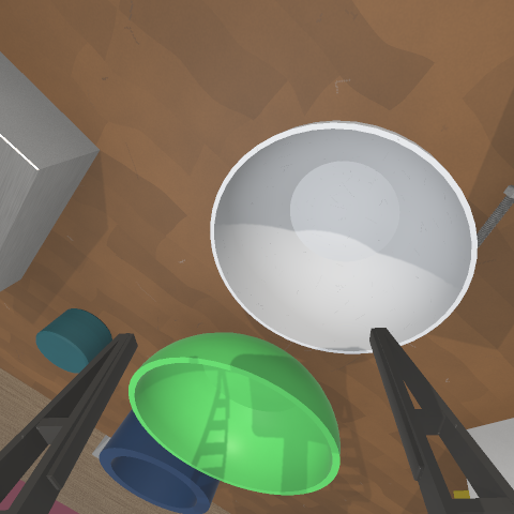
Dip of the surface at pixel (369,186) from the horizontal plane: 0 deg
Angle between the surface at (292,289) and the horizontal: 61 deg
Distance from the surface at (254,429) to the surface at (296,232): 16.4cm
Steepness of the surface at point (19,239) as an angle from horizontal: 90 deg
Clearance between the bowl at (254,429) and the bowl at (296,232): 2.6cm
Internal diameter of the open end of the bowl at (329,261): 8.7cm
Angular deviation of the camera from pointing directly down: 38 deg
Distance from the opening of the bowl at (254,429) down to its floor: 4.1cm
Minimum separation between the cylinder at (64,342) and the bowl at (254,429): 5.4cm
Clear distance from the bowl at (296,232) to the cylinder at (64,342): 15.7cm
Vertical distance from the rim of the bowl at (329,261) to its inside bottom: 3.9cm
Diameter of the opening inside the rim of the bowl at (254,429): 12.1cm
